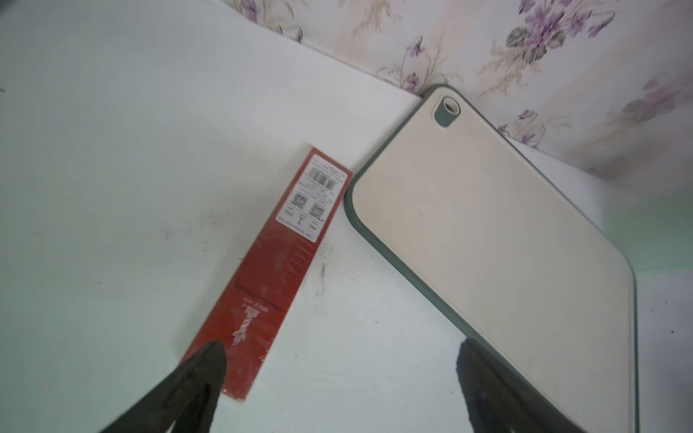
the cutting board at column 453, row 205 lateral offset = right by 13.2 centimetres
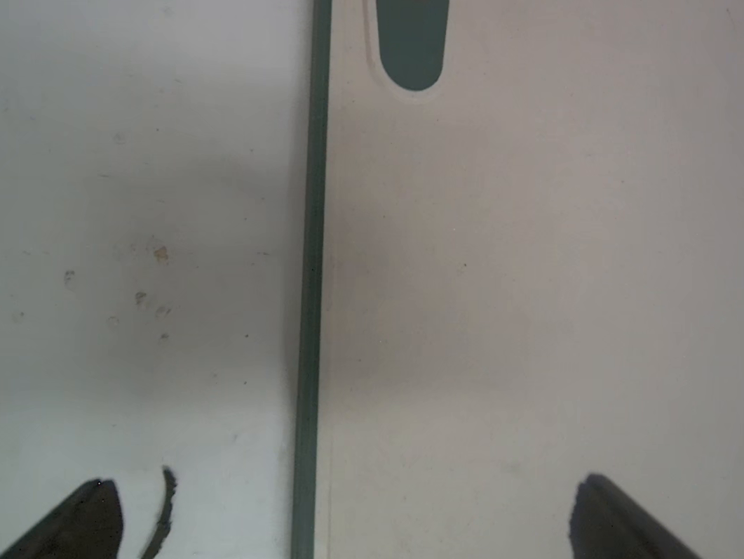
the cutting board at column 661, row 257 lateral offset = right by 13.3 centimetres
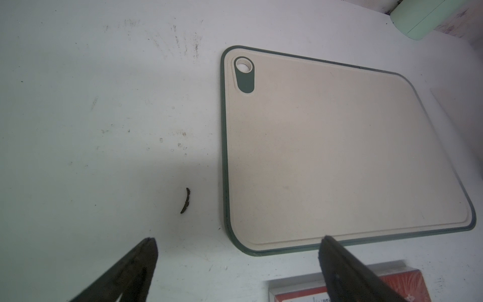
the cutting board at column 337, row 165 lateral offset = right by 14.2 centimetres
